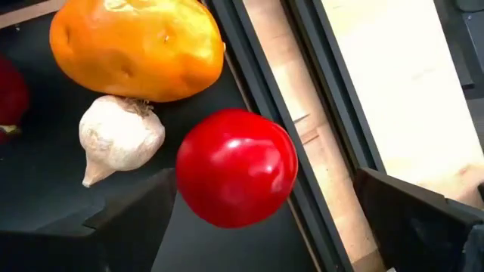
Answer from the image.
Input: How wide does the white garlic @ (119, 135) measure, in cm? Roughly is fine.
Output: 5 cm
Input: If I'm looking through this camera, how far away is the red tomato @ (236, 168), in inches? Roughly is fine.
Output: 5 in
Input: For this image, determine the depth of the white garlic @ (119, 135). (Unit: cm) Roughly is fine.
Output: 14 cm
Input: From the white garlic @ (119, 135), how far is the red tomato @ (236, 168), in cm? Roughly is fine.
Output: 7 cm
